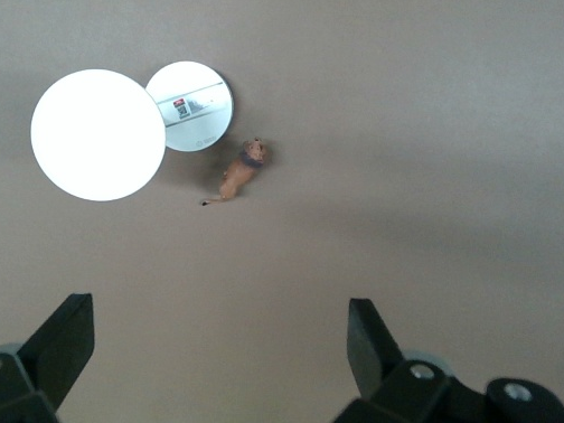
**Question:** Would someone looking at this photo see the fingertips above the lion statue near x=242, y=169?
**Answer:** no

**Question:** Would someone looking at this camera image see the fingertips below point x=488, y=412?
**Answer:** no

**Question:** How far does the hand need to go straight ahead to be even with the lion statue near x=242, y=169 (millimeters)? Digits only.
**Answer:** 390

